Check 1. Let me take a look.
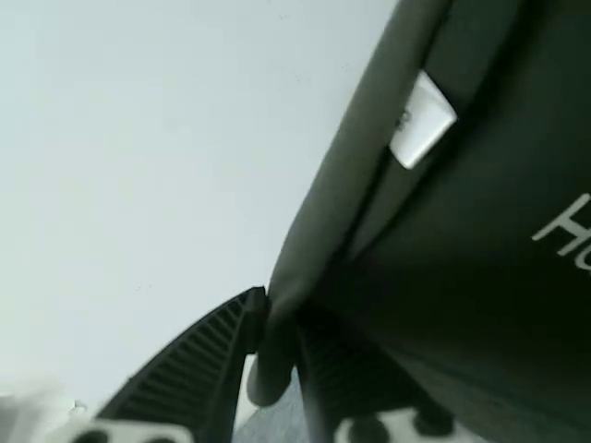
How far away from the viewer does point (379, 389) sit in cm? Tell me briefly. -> 8.8 cm.
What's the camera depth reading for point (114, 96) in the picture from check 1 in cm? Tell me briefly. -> Around 26.0 cm.
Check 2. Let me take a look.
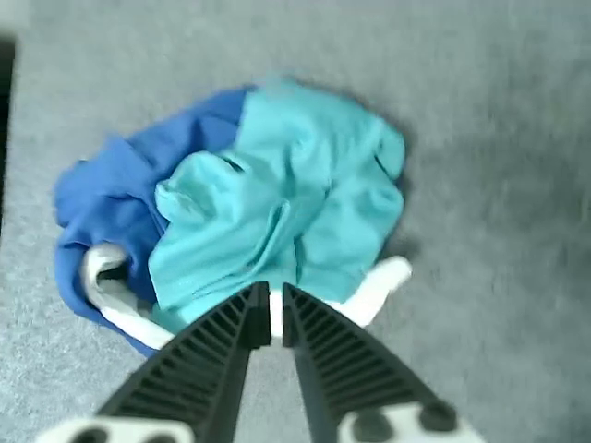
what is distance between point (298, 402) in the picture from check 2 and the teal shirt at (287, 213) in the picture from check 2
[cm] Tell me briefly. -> It comes to 14.9 cm.
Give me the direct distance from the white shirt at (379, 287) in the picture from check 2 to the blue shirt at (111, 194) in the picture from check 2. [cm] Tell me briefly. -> It comes to 18.6 cm.
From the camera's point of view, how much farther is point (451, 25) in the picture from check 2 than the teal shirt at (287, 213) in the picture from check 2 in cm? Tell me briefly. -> Depth difference is 5.4 cm.
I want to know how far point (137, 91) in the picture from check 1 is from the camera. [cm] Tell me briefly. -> Roughly 26.3 cm from the viewpoint.
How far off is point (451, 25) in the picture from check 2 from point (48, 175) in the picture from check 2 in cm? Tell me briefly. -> About 39.1 cm apart.
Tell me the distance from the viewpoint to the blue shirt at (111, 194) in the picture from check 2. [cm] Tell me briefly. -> It's 28.0 cm away.
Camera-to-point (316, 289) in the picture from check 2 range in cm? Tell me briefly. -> Estimated at 26.1 cm.
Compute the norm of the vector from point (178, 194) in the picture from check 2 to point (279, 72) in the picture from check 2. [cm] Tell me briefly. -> About 15.2 cm, straight-line.
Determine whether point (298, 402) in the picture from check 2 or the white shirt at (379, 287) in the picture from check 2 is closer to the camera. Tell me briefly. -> The white shirt at (379, 287) in the picture from check 2 is closest.
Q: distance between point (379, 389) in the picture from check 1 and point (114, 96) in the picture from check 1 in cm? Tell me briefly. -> Roughly 24.3 cm.
